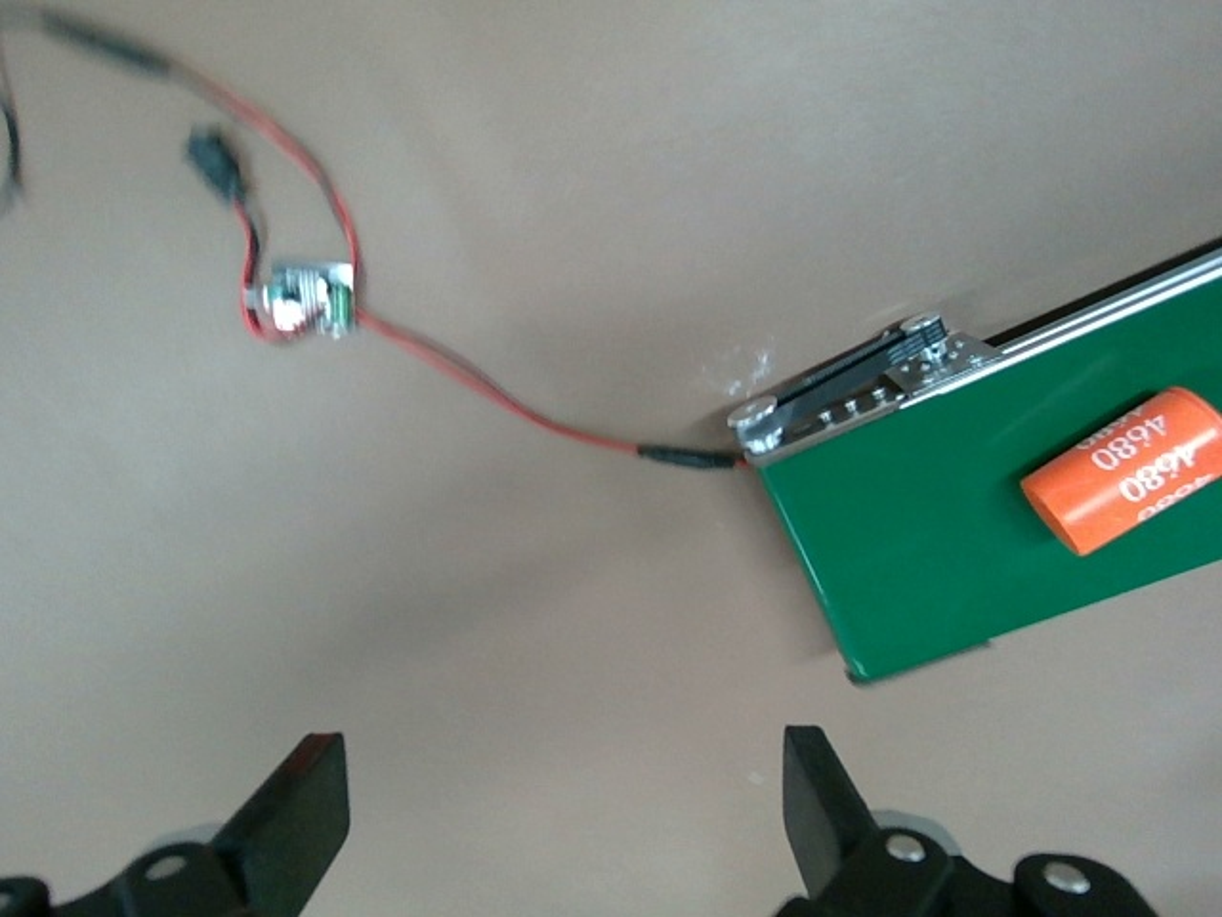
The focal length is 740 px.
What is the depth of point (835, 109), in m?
0.387
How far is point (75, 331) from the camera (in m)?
0.460
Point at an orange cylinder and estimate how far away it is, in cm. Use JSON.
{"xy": [1156, 453], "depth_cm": 35.0}
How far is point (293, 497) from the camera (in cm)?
49.1
